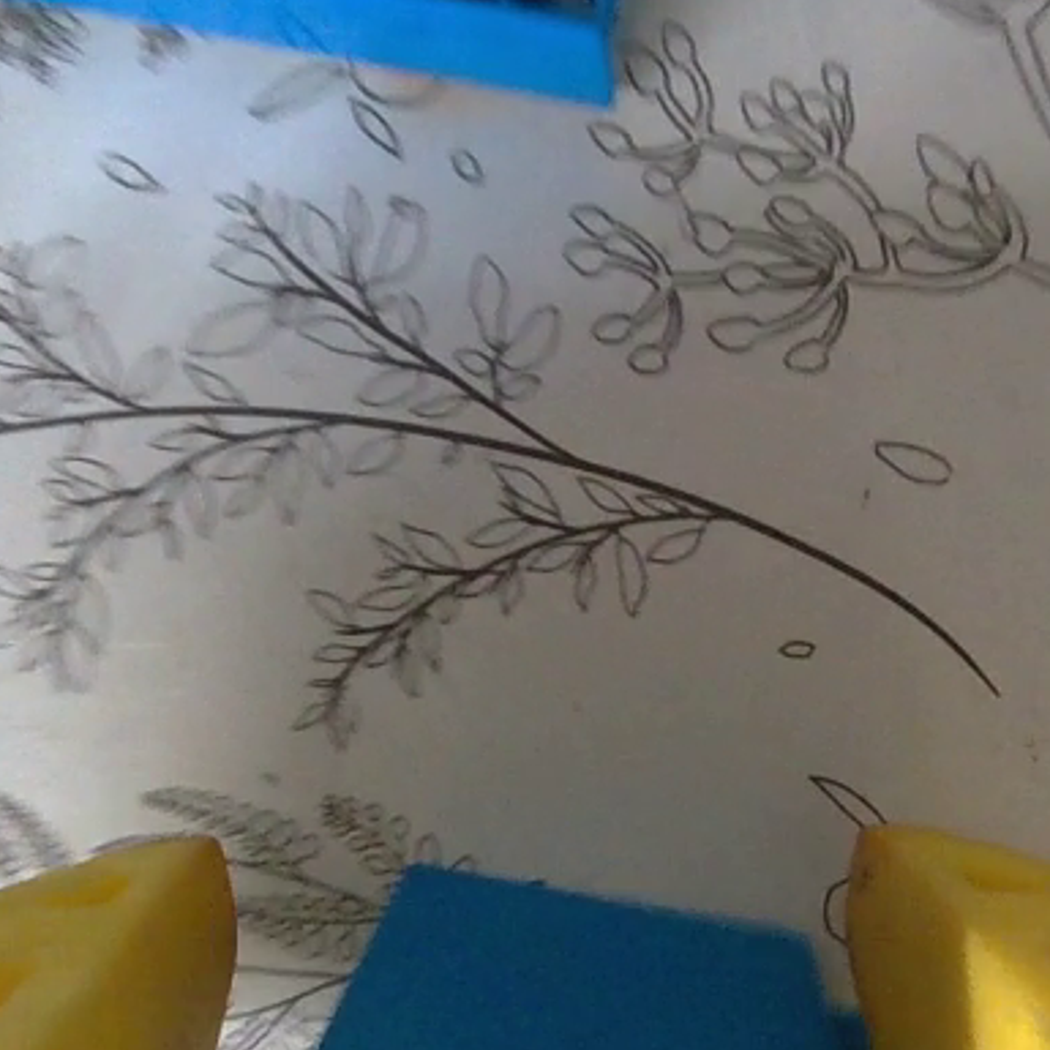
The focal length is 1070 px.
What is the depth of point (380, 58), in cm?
9.0
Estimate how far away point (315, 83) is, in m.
0.098
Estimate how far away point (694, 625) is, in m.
0.097
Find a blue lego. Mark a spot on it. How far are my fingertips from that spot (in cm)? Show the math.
Where the fingertips would meet: at (542, 887), depth ≈ 9.3 cm
Blue lego: at (511, 1007), depth ≈ 8.0 cm
Ahead = object depth - fingertip depth = 8.0 - 9.3 = -1.3 cm
Right of the fingertips ≈ -0.3 cm
Down from the fingertips ≈ 0.4 cm
Distance = √(ahead² + right² + down²) = √((-1.3)² + (-0.3)² + 0.4²) = 1.4 cm
